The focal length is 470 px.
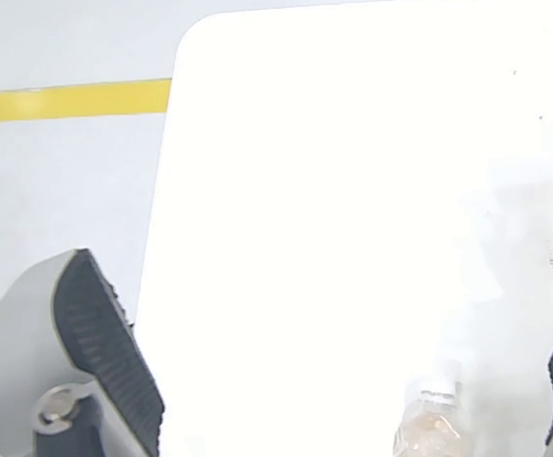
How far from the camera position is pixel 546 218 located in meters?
0.405

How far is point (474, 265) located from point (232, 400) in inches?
10.21

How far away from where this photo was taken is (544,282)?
38.9 centimetres

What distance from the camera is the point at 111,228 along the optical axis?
1.269m

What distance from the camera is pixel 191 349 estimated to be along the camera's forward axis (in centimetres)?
46.9

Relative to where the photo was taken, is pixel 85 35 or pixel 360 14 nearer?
pixel 360 14

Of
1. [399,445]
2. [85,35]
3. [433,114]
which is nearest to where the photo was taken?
[399,445]

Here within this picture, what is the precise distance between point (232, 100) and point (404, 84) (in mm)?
187

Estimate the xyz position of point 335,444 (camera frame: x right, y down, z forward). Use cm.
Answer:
(5.1, 19.2, 40.2)

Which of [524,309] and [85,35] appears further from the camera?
[85,35]

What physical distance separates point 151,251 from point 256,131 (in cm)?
16.8

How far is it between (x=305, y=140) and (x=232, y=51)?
144mm

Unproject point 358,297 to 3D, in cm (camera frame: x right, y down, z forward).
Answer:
(7.7, 6.5, 43.4)

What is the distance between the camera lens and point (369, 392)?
1.333 ft

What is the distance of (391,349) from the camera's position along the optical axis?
41.2 cm

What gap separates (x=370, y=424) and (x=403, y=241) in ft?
0.560

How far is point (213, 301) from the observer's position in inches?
18.74

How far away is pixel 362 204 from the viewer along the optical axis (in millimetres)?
460

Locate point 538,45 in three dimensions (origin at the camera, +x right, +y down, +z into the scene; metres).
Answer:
(0.262, -0.186, 0.452)

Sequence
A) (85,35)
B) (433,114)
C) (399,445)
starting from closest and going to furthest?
(399,445) < (433,114) < (85,35)

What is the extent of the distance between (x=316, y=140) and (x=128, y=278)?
2.810 feet

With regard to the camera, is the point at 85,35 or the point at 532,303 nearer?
the point at 532,303

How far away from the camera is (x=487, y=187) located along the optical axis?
429 mm
